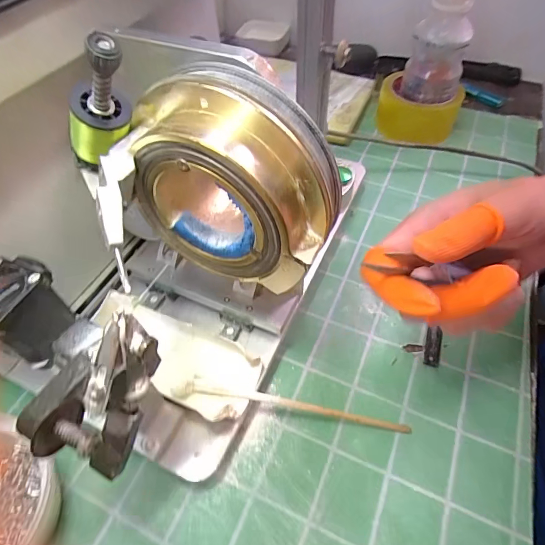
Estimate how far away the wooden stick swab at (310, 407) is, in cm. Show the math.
Endpoints: (183, 386), (409, 427)
Physical span ~ 16.0 cm
Apparent span = sqrt((409 - 183)**2 + (427 - 386)**2) = 230 px
Focal length ~ 380 px
Distance from the camera = focal length * physical span / apparent span = 380 * 16.0 / 230 = 26.4 cm
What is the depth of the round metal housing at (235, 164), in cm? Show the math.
Endpoints: (233, 65), (233, 278)
Physical span ~ 11.0 cm
Apparent span = 278 - 65 = 213 px
Distance from the camera = focal length * physical span / apparent span = 380 * 11.0 / 213 = 19.6 cm
